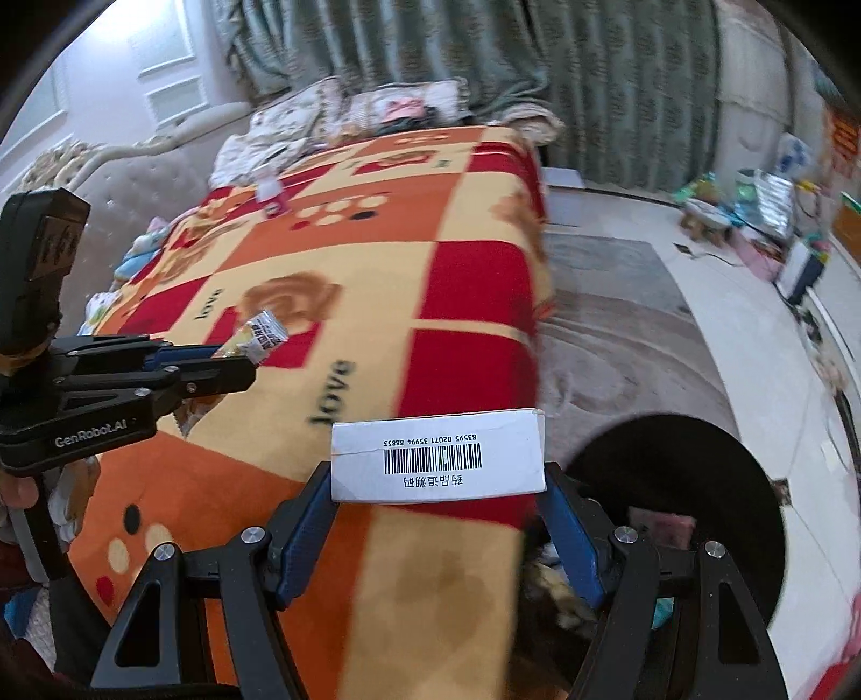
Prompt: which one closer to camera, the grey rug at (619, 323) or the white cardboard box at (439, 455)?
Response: The white cardboard box

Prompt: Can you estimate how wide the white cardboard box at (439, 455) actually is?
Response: ~26 mm

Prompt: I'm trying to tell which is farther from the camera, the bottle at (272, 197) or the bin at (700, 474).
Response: The bottle

